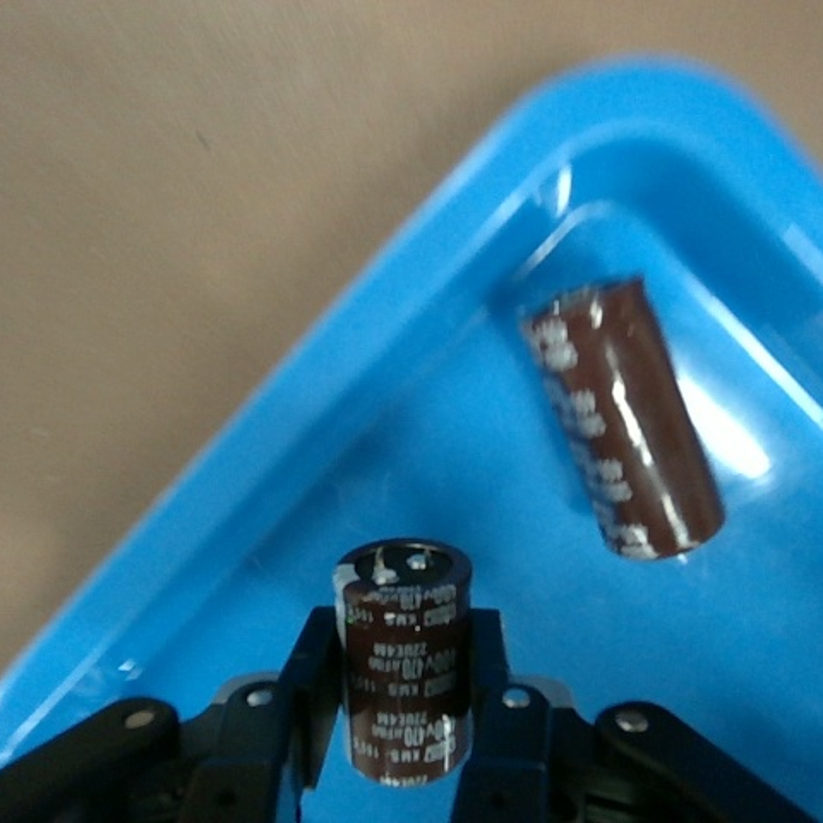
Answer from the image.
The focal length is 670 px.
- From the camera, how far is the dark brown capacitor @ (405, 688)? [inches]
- About 5.3 inches from the camera.
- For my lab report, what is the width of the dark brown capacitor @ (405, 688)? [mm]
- It measures about 27 millimeters.
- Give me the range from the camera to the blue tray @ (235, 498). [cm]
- Somewhere near 14.7 centimeters.
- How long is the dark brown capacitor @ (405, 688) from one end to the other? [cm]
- 5.2 centimeters.
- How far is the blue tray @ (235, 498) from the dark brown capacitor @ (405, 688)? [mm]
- Roughly 55 millimeters.
